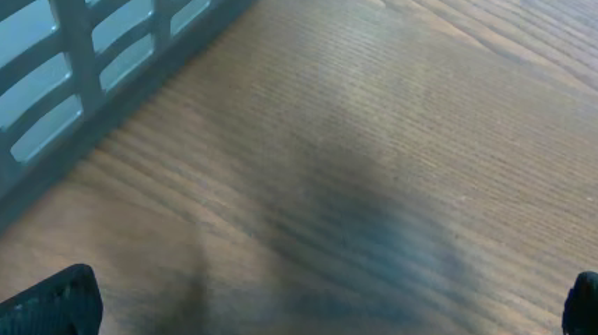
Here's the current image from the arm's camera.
Which is further off, the surface at (119, 159) or the surface at (243, 74)?

The surface at (243, 74)

What distance separates the surface at (105, 330) from the camera? In cm, please.

9.3 cm

Report the depth value at the surface at (344, 66). In cm, please.

25.2 cm

How far is the surface at (351, 16) from me, looking through this camera? In cm, please.

27.2 cm

I want to know how far the surface at (273, 292) is from the camera. In cm, please.

19.0 cm

For this image, determine the depth of the surface at (362, 187). In cm, please.

21.9 cm

How far is the surface at (119, 159) to the surface at (273, 292)? In cm, please.

8.8 cm

